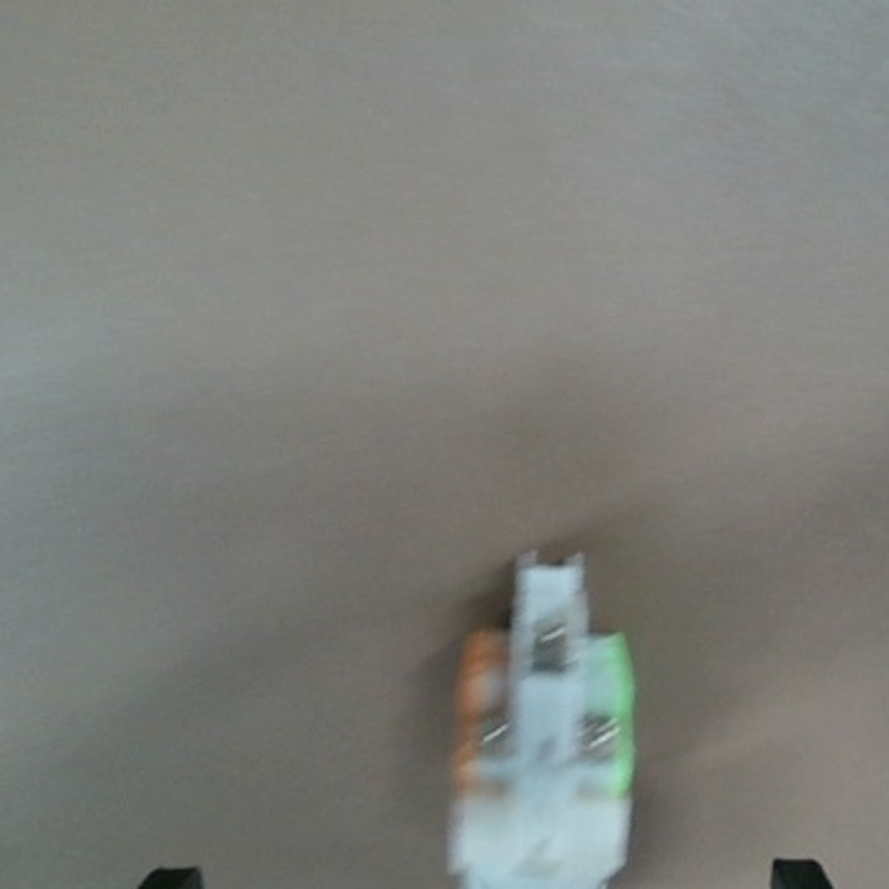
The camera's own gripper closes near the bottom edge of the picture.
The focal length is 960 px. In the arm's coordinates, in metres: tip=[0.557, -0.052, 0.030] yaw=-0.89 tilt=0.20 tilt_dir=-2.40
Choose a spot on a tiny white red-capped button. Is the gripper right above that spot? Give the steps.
Tiny white red-capped button: pixel (539, 788)
Going straight down, the gripper lands at: (495, 854)
Error right in the picture ≈ 0.008 m
Error up in the picture ≈ 0.013 m
Picture right, in the arm's axes = (cos(yaw), sin(yaw)) = (cos(-0.89), sin(-0.89)) = (0.629, -0.777)
Picture up, in the arm's axes = (-sin(yaw), cos(yaw)) = (0.777, 0.629)
Move = error right × picture right + error up × picture up = 0.008 × (0.629, -0.777) + 0.013 × (0.777, 0.629) = (0.015, 0.002) m
New position = tip + move = (0.557, -0.052) + (0.015, 0.002) = (0.572, -0.050) m
Distance to move = √(0.015² + 0.002²) = 0.015 m
Lined up (within 0.02 m)? 0.015 < 0.02, so yes
